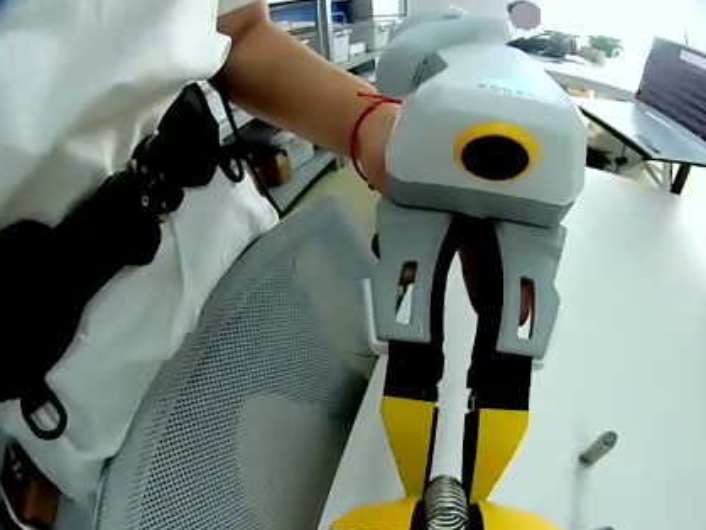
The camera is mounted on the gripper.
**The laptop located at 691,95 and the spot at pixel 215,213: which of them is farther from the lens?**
the laptop located at 691,95

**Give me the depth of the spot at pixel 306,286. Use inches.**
14 in

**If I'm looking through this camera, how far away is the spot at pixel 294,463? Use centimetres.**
29 cm

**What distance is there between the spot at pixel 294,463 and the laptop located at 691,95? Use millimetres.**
1049 mm

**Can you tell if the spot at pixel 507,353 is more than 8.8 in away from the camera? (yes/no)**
no

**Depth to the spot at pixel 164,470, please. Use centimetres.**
21 cm

